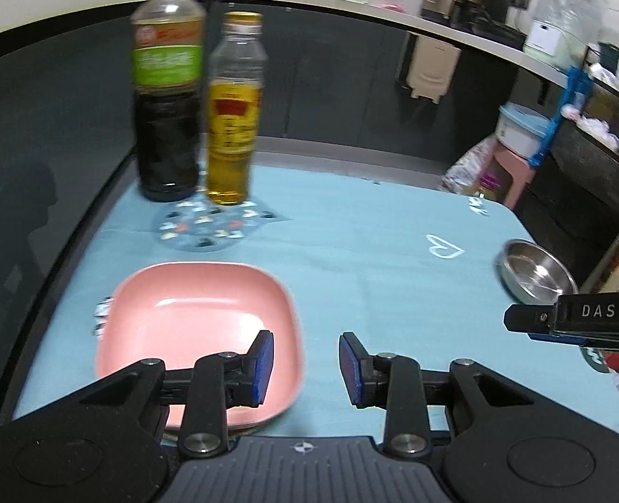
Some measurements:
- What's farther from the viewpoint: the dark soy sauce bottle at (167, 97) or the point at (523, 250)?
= point at (523, 250)
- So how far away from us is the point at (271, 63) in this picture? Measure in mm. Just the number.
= 1313
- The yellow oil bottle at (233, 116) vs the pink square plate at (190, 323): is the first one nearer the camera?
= no
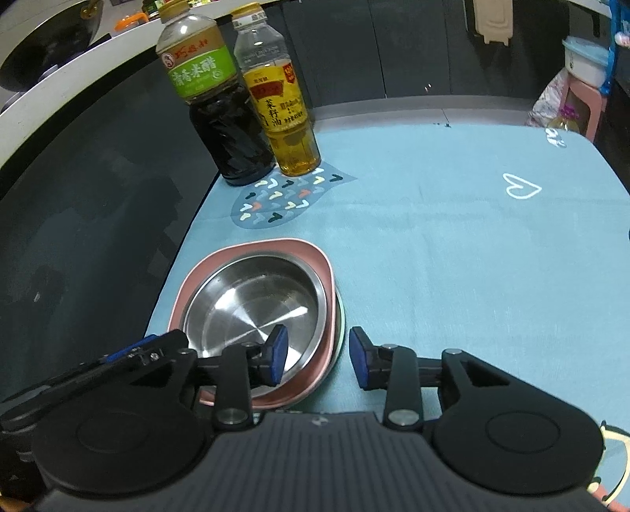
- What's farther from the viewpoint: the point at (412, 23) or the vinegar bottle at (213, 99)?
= point at (412, 23)
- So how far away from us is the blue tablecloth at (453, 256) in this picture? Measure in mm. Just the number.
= 233
